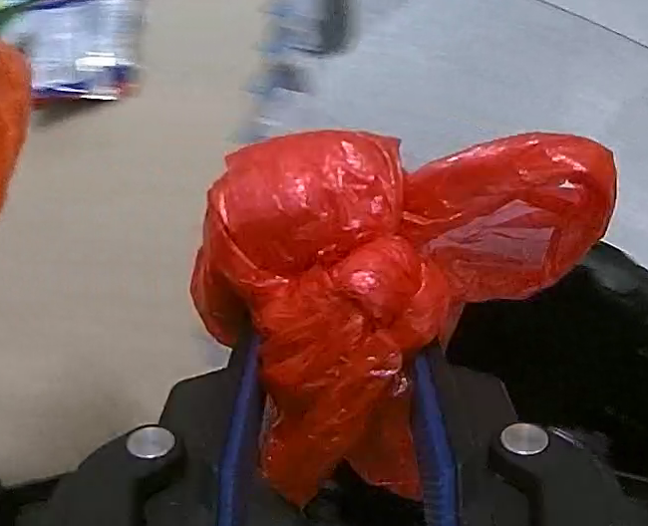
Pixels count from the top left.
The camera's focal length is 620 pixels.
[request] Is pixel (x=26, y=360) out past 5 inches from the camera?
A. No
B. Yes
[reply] B
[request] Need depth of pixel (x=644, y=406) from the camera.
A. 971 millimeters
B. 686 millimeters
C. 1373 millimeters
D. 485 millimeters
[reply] D
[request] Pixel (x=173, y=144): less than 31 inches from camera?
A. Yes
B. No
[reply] A
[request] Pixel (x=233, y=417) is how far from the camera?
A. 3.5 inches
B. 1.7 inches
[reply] A
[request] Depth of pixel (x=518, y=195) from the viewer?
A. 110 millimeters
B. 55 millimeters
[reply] A
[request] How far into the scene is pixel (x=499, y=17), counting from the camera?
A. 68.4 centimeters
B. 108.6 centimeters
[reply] B
